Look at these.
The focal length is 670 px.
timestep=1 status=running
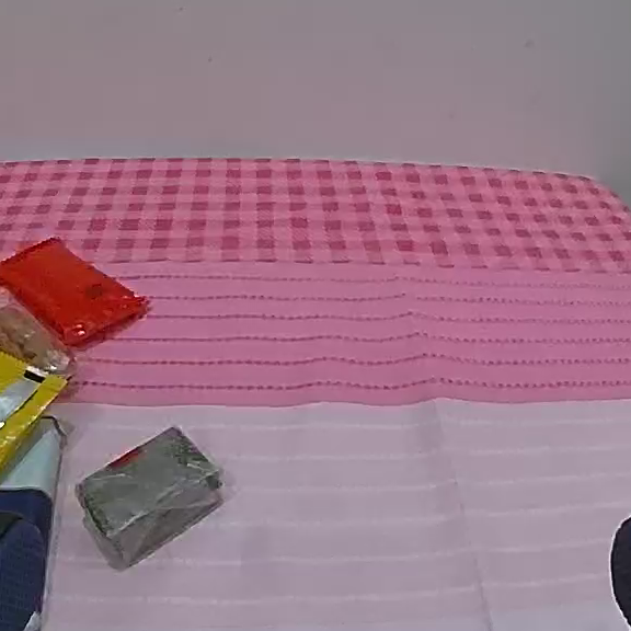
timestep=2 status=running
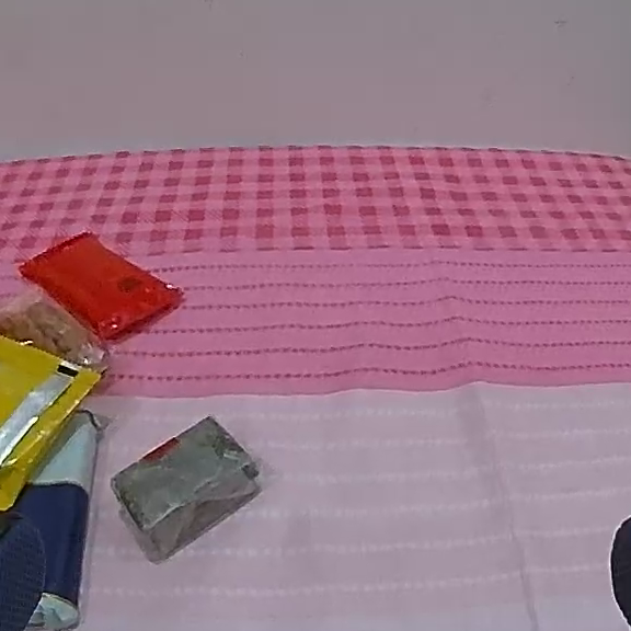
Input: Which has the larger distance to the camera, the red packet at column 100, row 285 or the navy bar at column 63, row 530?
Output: the red packet
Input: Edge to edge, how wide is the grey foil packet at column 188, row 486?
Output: 1.7 in
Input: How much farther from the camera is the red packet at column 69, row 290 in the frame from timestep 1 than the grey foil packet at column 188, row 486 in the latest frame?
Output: 4.9 in
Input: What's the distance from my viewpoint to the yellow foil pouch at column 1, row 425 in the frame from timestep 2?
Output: 11.6 in
